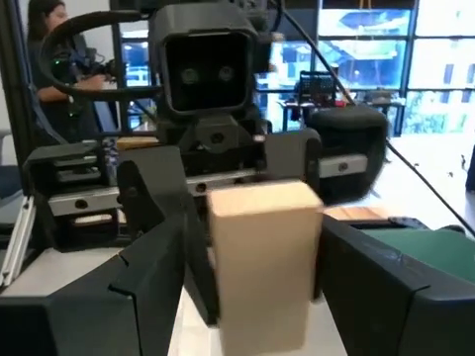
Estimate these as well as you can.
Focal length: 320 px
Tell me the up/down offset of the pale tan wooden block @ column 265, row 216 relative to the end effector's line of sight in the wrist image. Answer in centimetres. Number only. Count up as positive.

1.8

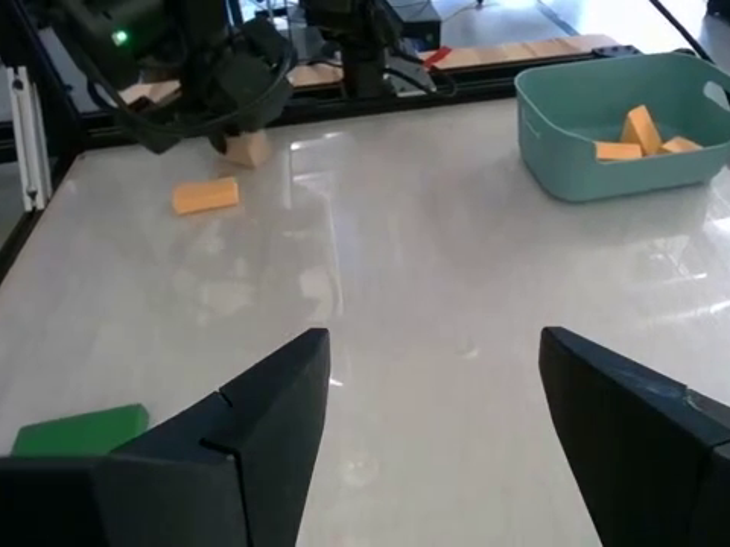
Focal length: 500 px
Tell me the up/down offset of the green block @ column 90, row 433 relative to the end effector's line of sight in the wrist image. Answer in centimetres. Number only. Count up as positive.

-14.6

